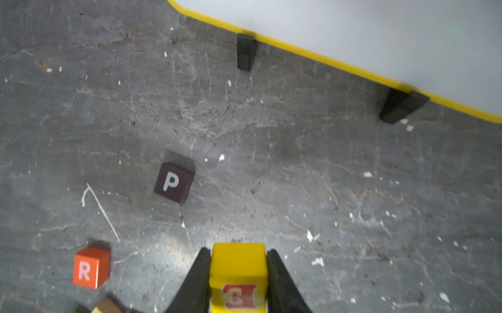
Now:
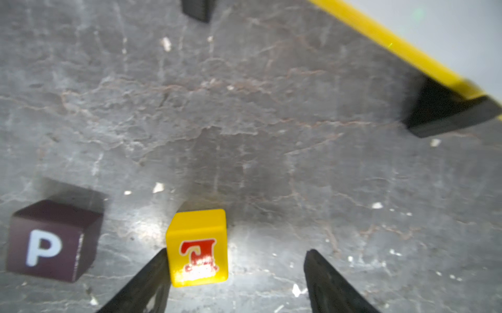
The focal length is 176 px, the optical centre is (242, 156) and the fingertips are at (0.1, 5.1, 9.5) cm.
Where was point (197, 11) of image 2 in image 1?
[244, 66]
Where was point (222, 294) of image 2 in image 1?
[257, 231]
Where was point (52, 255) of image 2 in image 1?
[174, 186]
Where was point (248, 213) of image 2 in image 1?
[273, 175]
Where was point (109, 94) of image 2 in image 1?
[201, 108]
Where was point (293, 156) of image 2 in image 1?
[300, 139]
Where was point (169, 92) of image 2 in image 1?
[230, 106]
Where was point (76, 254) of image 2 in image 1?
[185, 184]
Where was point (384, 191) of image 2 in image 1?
[372, 163]
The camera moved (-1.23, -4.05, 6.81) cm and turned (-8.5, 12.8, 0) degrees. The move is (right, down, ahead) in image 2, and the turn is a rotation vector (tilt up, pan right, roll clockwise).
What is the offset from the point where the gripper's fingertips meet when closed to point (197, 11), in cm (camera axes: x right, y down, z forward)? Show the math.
Match in image 1: (244, 66)
Lens distortion: small, but non-square pixels can throw off triangulation
Estimated depth ≈ 7.8 cm
Right of the camera ≈ -2.0 cm
Down from the camera ≈ -6.0 cm
Offset = (right, down, depth) − fingertips = (-2.0, -6.0, 7.8) − (0.1, 5.1, 9.5) = (-2.1, -11.1, -1.7) cm
Would the fingertips close on that exact spot? no
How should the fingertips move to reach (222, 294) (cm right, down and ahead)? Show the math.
Match in image 1: (257, 231)
Lens distortion: small
Corrected for the turn = (257, 231) rotated by (8.5, -12.8, 0) degrees = (218, 202)
Shift in y = 202 − 294 = -92 px
Pixels from centre = 202 − 156 = 46 px
Depth = (focal length × move down − pixels from centre × move ahead) / shift = (176 × (-4.05) − 46 × 6.81) / (-92) = (-712.8 − 313.26) / (-92) = -1026.06 / (-92) = 11.2 cm
Right of the camera ≈ -1.2 cm
Down from the camera ≈ 8.2 cm
Offset = (right, down, depth) − fingertips = (-1.2, 8.2, 11.2) − (0.1, 5.1, 9.5) = (-1.3, 3.1, 1.7) cm
Would the fingertips close on that exact spot? no
